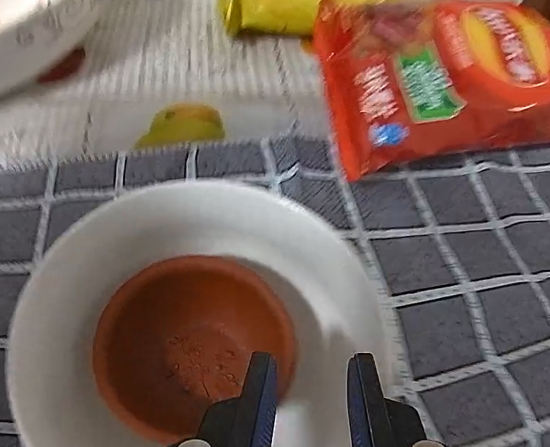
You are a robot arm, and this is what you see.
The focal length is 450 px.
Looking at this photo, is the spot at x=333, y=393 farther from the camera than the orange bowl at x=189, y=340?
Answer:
no
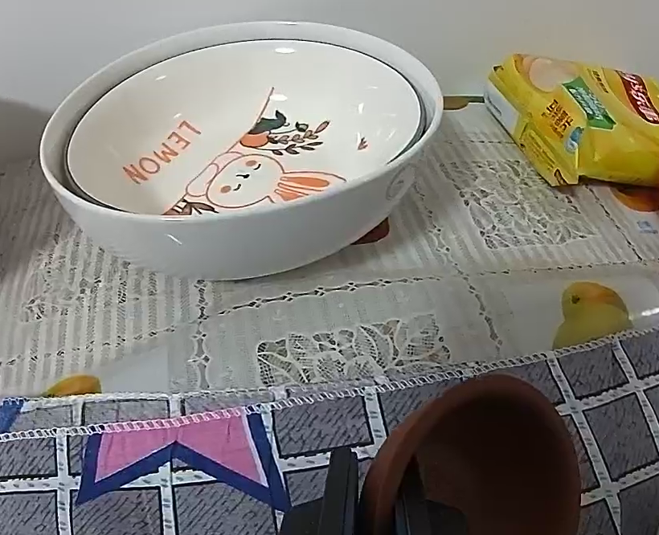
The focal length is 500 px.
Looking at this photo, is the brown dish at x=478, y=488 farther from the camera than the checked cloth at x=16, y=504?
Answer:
no
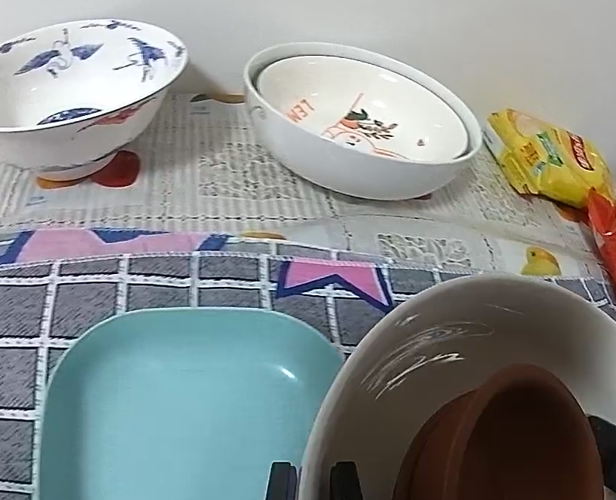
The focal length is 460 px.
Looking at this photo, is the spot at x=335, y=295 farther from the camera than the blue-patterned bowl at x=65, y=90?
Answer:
no
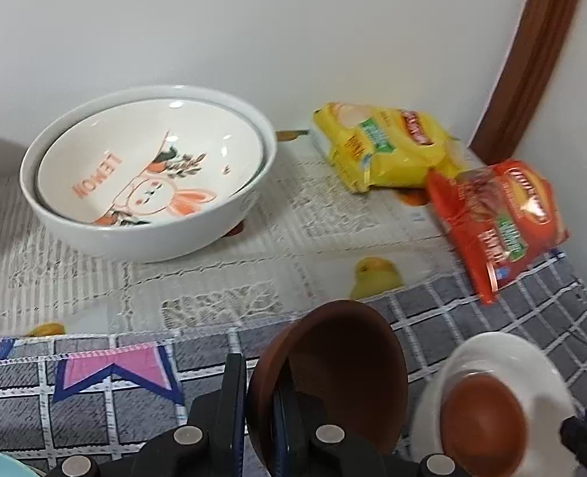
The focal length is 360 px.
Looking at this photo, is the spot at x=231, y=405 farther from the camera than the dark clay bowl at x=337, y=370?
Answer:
no
